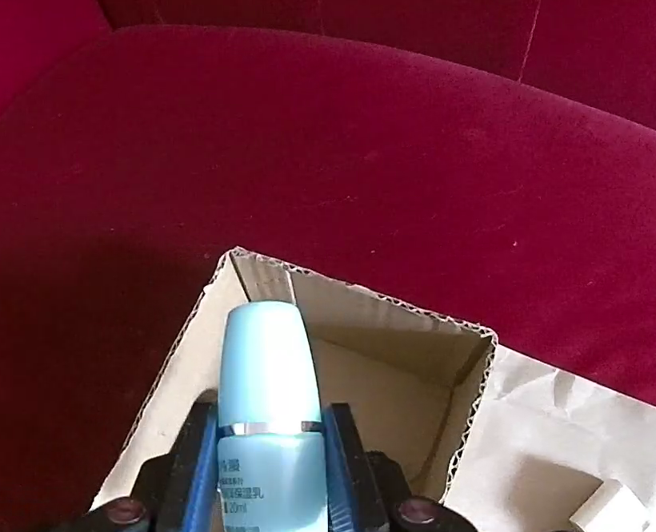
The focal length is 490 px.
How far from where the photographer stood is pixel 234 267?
0.713 feet

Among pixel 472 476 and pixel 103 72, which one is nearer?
pixel 472 476

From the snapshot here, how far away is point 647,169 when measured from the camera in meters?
0.305

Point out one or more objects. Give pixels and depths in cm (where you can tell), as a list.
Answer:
- box (466, 376)
- light blue bottle (274, 472): 10.5 cm

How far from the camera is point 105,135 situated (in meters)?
0.355

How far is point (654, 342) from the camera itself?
0.241m

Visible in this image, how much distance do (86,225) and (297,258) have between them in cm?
15.2

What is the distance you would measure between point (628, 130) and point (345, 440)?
35.9cm

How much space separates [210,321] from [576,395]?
0.189 meters

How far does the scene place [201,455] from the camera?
0.093 meters

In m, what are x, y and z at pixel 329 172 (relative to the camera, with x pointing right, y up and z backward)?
(0.001, 0.061, -0.316)

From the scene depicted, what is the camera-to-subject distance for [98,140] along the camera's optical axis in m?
0.354

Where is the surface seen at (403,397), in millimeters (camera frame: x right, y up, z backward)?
(38, -64, -234)

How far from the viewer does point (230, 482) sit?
0.105 m

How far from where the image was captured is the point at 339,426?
0.105 meters

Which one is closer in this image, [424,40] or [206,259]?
[206,259]

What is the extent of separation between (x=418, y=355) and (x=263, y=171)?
0.545ft

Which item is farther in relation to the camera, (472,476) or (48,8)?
(48,8)
